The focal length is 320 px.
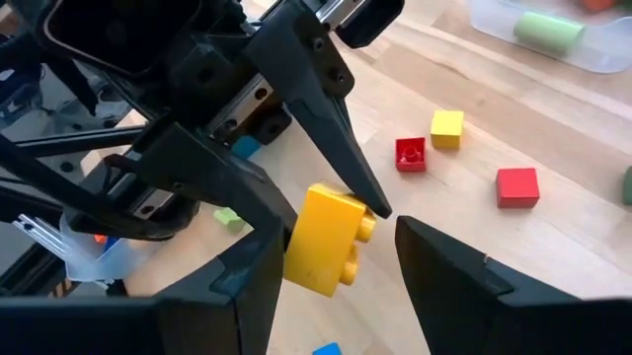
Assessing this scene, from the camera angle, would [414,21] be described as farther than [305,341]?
Yes

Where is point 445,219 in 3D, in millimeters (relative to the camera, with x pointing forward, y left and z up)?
(331, -135, -43)

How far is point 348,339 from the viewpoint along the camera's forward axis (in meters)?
0.321

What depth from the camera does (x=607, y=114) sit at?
31.1cm

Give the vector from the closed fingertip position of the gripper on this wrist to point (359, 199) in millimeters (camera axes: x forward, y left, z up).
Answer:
(4, -5, 11)

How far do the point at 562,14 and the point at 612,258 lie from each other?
0.277 m

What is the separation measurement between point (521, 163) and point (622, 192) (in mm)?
80

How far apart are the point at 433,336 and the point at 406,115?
339 mm

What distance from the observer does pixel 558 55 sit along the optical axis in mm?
347

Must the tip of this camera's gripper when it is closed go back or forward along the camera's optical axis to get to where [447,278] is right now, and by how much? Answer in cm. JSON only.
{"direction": "back", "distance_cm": 3.0}

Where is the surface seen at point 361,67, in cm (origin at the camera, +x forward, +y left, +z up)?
(45.3, -6.6, 15.6)

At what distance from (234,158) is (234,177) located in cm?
2.2

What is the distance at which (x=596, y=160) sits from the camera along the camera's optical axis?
0.300 metres

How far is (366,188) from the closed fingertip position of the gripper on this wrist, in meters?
0.016

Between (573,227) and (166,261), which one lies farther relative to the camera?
(166,261)

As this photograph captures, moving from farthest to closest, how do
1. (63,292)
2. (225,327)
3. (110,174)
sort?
(63,292) → (110,174) → (225,327)

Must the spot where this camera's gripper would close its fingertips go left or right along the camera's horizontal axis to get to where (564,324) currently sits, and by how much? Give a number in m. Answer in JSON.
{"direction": "right", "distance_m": 0.026}

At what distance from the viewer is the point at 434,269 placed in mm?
85

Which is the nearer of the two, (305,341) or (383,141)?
(305,341)

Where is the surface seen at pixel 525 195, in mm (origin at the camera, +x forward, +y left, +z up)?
(284, -188, -16)

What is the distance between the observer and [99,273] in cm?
43.6

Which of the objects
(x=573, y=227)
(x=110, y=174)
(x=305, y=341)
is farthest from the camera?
(x=305, y=341)

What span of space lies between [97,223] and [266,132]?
9.1 centimetres

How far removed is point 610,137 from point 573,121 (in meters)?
0.033

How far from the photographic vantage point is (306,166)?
423 millimetres

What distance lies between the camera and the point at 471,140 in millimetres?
353

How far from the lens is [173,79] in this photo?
0.440 feet
